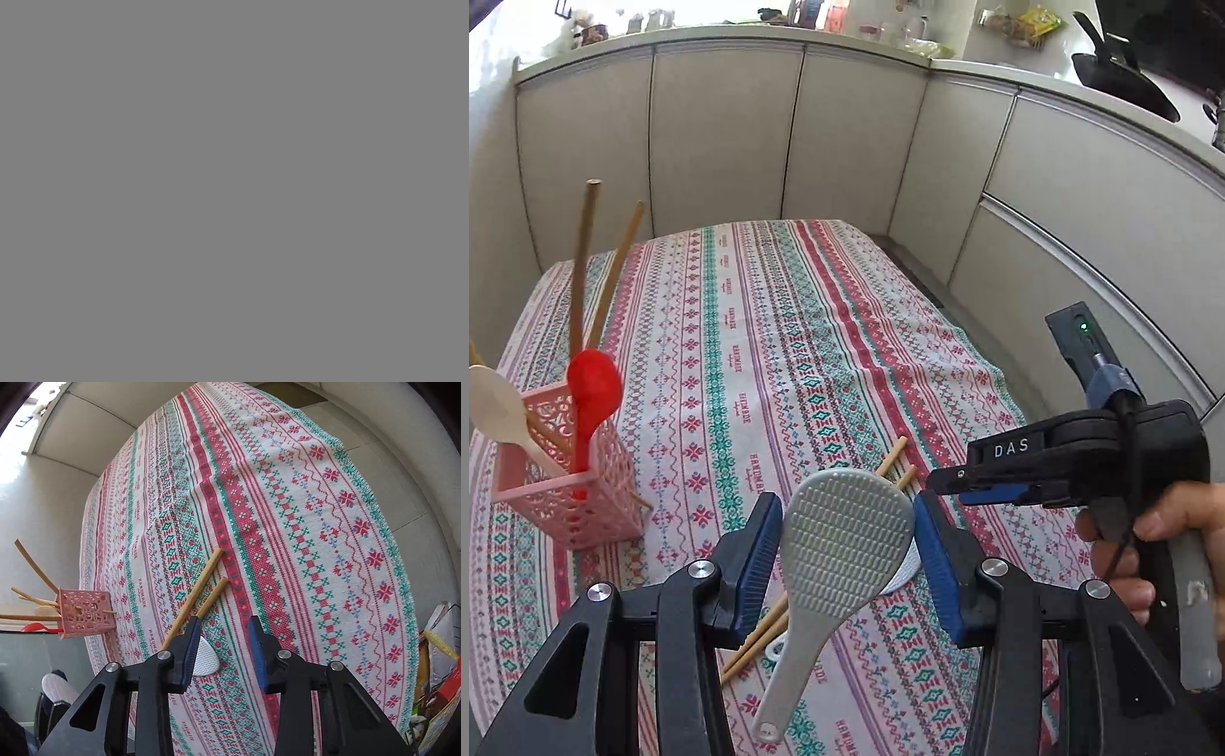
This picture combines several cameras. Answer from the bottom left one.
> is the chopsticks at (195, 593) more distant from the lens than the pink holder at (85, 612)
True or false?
False
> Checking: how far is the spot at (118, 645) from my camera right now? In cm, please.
25.4 centimetres
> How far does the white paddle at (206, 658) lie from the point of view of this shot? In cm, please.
16.9 centimetres
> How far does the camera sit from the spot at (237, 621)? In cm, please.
16.1 centimetres
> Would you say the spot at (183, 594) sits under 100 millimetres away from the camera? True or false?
False
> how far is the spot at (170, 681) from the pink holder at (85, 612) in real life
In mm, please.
250 millimetres
